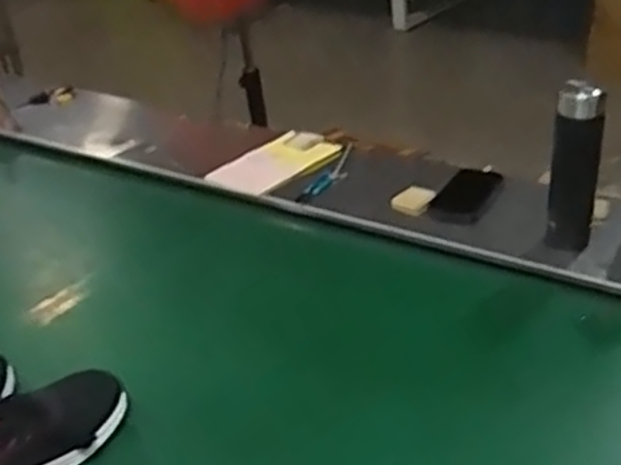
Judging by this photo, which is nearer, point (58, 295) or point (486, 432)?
point (486, 432)

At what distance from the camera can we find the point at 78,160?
1.512m

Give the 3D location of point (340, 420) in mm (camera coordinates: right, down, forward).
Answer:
(30, 189, 781)

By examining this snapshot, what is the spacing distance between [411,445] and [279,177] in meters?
0.675

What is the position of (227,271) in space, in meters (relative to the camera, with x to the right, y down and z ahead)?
(-0.102, 0.051, 1.025)

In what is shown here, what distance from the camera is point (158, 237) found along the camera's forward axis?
3.851 feet

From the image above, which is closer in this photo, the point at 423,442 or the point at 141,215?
the point at 423,442

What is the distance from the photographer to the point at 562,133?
38.27 inches

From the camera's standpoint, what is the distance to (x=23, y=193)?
54.89 inches

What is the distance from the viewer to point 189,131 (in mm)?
1707

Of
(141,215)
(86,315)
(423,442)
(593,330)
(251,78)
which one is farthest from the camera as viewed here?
(251,78)

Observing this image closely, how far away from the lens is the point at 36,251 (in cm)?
118.7

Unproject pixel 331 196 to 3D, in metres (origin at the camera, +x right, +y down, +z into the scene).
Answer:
(0.037, -0.055, 1.243)

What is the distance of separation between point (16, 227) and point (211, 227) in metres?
0.310

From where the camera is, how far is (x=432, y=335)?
892 mm

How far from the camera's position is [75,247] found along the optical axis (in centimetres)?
117.9

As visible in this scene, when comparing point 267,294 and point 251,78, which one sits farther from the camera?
point 251,78

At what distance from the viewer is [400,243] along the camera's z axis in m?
1.102

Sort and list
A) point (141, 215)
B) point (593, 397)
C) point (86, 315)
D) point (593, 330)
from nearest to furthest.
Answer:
point (593, 397)
point (593, 330)
point (86, 315)
point (141, 215)

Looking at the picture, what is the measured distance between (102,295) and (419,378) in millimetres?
451

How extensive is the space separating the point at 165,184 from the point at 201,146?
0.369 m

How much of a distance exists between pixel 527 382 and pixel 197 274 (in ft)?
1.459

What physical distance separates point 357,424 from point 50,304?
0.491 m
